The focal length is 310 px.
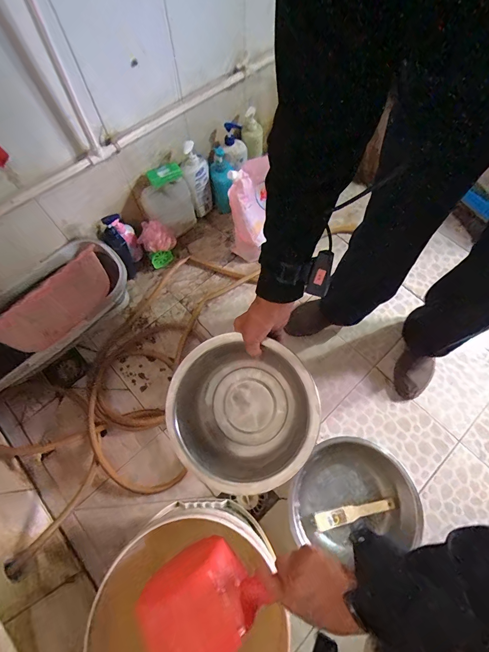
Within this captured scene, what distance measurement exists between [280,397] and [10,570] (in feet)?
2.097

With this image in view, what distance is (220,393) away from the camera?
0.680 m

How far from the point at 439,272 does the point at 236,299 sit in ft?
2.489

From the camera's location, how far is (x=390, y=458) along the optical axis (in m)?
0.839

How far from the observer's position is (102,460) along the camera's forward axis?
852 millimetres

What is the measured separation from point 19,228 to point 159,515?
0.793 m

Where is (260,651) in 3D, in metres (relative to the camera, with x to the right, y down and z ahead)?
(0.025, 0.525, 0.506)

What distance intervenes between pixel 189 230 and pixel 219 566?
102.3 centimetres

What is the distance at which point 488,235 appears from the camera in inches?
22.60

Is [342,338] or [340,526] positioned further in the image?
[342,338]

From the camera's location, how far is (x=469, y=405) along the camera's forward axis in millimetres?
940

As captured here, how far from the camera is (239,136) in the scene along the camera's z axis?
1.138m

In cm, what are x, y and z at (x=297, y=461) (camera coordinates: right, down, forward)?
(9.4, 24.0, 55.4)

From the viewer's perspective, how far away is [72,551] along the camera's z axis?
0.780 metres

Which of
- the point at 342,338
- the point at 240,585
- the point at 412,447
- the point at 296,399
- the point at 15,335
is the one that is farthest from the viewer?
the point at 342,338

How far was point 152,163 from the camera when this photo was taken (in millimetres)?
973

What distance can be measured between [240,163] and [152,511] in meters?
1.179

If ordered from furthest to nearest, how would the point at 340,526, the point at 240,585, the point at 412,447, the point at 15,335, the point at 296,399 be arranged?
the point at 412,447
the point at 340,526
the point at 15,335
the point at 296,399
the point at 240,585

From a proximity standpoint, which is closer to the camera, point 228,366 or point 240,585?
point 240,585

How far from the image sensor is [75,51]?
61.8 centimetres

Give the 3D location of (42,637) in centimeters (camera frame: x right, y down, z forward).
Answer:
(-36.5, 56.3, 56.7)

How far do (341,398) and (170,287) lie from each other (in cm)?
67.4
